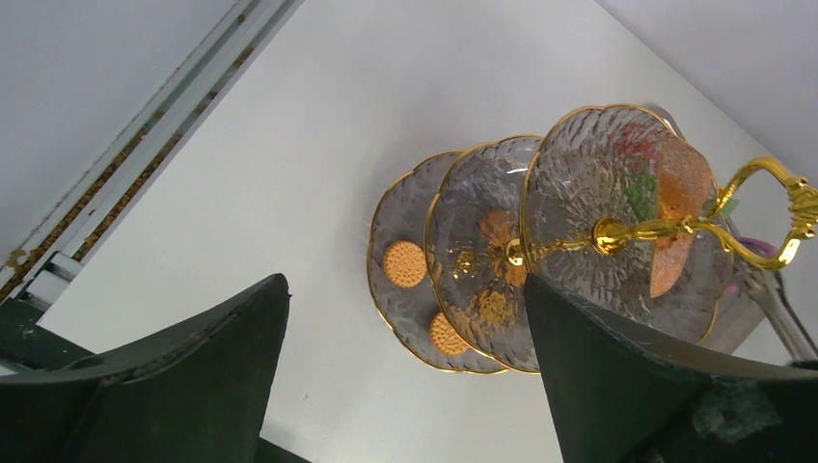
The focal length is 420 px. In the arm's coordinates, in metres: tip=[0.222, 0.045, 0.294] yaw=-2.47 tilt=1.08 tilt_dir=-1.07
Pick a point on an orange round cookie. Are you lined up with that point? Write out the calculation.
Orange round cookie: pixel (404, 262)
Where the gripper would land if lowered vertically: (324, 299)
Gap right in the picture ≈ 0.081 m
Gap up in the picture ≈ 0.038 m
Picture right, in the arm's axes = (cos(yaw), sin(yaw)) = (cos(-2.47), sin(-2.47)) = (-0.783, -0.622)
Picture up, in the arm's axes = (-sin(yaw), cos(yaw)) = (0.622, -0.783)
Move = gap right · picture right + gap up · picture up = 0.081 · (-0.783, -0.622) + 0.038 · (0.622, -0.783) = (-0.040, -0.080) m
Goal = tip + move = (0.222, 0.045) + (-0.040, -0.080) = (0.182, -0.035) m
Distance to move = √((-0.040)² + (-0.080)²) = 0.089 m
Lined up (within 0.02 m)? 0.089 ≥ 0.02, so no
